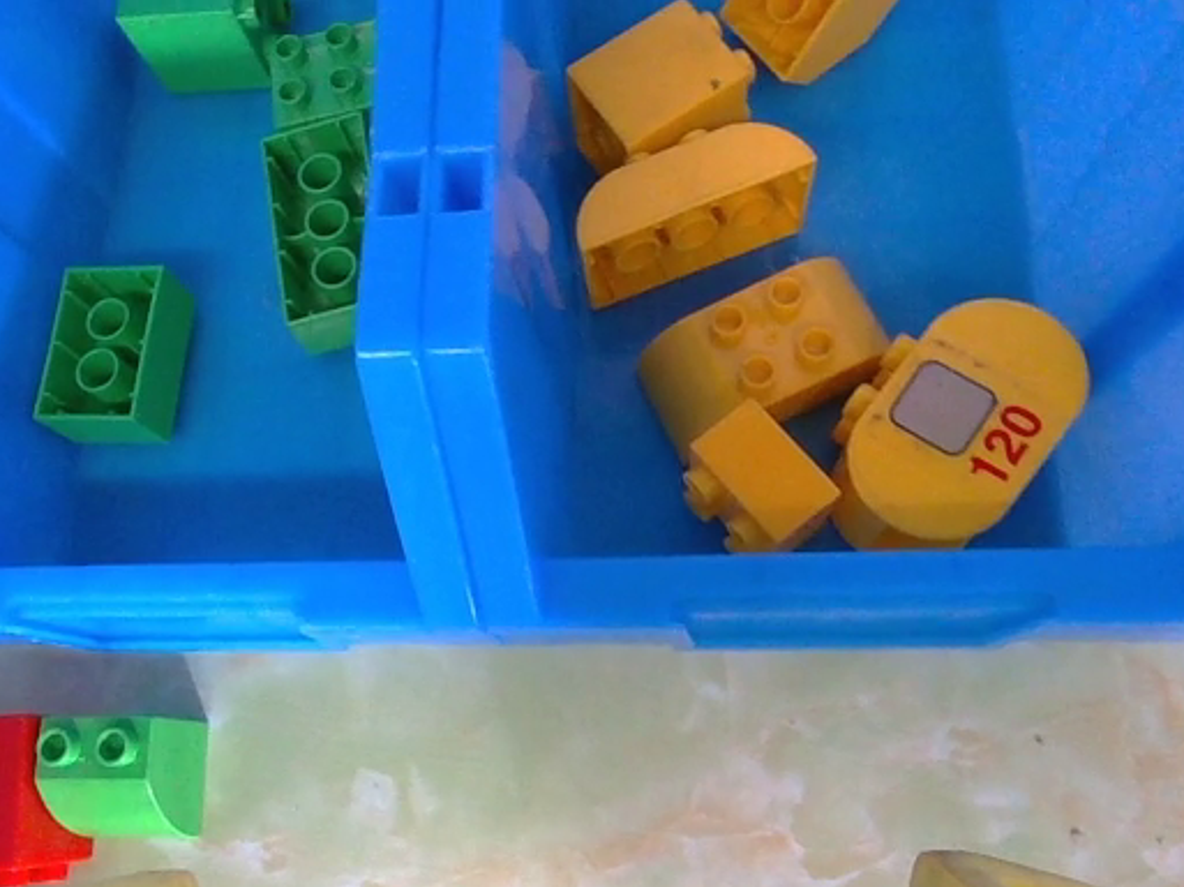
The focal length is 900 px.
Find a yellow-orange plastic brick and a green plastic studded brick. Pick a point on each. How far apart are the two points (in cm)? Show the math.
Yellow-orange plastic brick: at (718, 195), depth: about 22.8 cm
Green plastic studded brick: at (123, 322), depth: about 25.7 cm
Gap across the image: about 16.7 cm
Depth gap = 25.7 - 22.8 = 2.9 cm
Straight-line distance = sqrt(gap across the image^2 + depth gap^2) = sqrt(16.7^2 + 2.9^2) = 16.9 cm
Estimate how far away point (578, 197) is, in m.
0.25
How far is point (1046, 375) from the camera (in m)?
0.20
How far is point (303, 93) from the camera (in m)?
0.27
